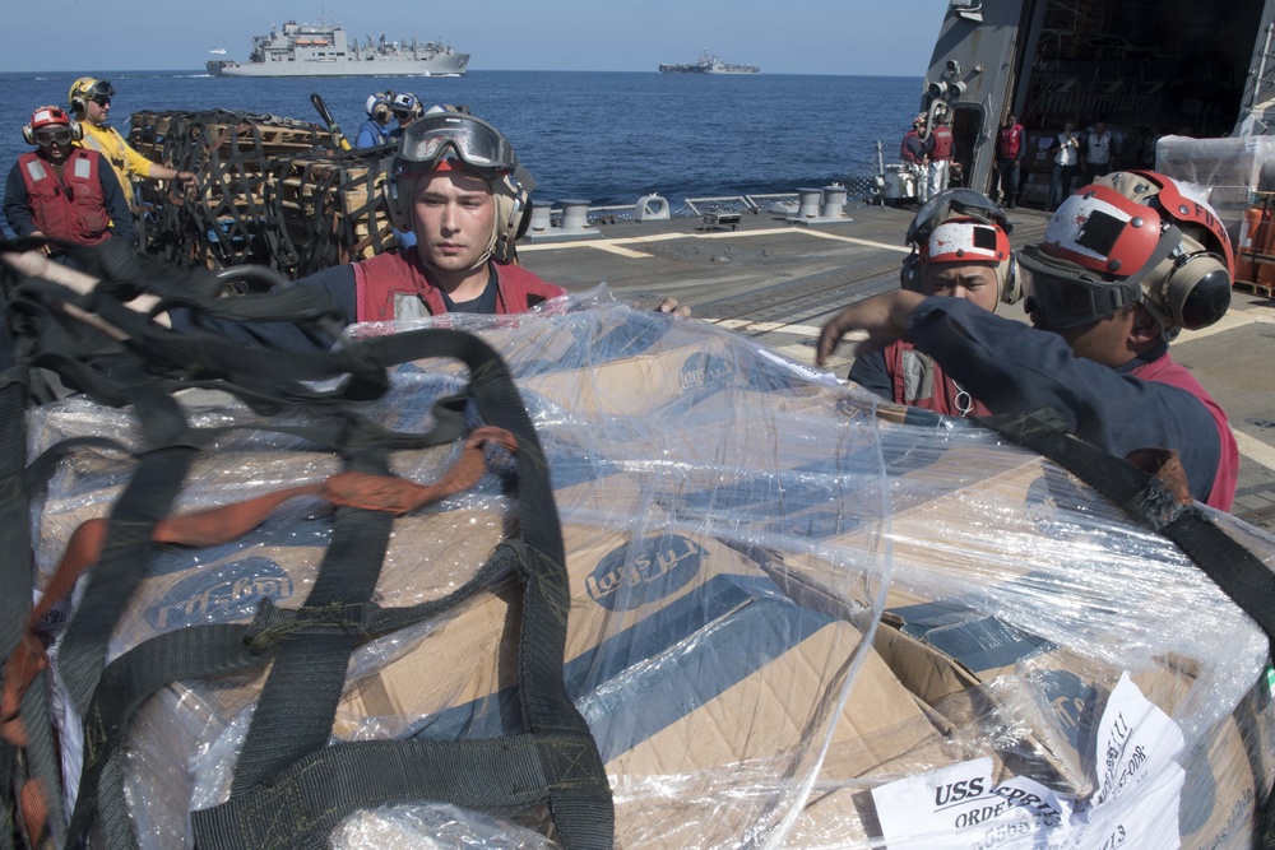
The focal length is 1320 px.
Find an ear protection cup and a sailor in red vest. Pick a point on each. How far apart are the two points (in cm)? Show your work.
Ear protection cup: at (510, 218), depth ≈ 263.6 cm
Sailor in red vest: at (446, 230), depth ≈ 246.9 cm
Offset in the image plane ≈ 11.3 cm
Depth offset = 263.6 - 246.9 = 16.7 cm
Total distance = √(offset in the image plane² + depth offset²) = √(11.3² + 16.7²) = 20.2 cm
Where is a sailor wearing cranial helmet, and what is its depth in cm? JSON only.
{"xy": [1093, 325], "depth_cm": 214.5}
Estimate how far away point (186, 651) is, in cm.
161.0
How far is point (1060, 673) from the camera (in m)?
1.744
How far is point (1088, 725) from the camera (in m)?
1.720
